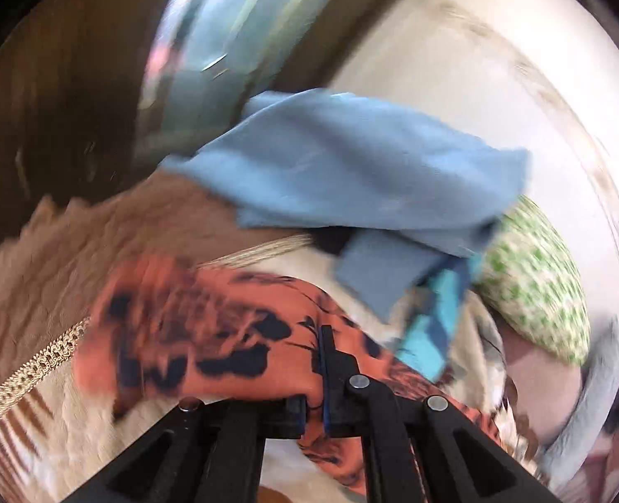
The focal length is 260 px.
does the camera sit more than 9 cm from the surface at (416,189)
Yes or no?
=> Yes.
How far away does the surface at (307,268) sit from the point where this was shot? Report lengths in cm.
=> About 25.0 cm.
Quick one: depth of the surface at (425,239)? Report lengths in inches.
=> About 9.6 in.
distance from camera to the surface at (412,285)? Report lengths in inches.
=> About 12.1 in.
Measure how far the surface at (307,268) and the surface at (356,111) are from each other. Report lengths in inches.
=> About 6.3 in.
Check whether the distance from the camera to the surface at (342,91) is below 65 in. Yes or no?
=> Yes.
